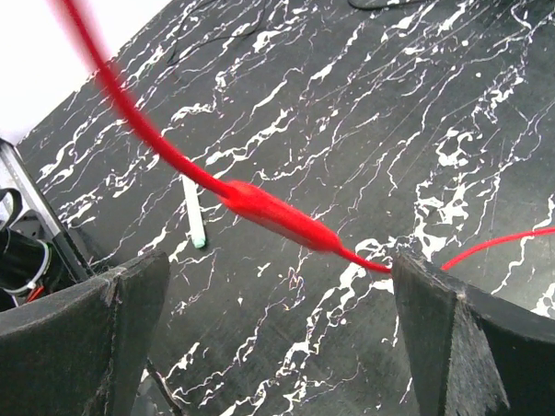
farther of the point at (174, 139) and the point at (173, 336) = the point at (174, 139)
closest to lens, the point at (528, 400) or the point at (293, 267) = the point at (528, 400)
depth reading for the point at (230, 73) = 534 millimeters
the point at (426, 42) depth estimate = 428 millimeters
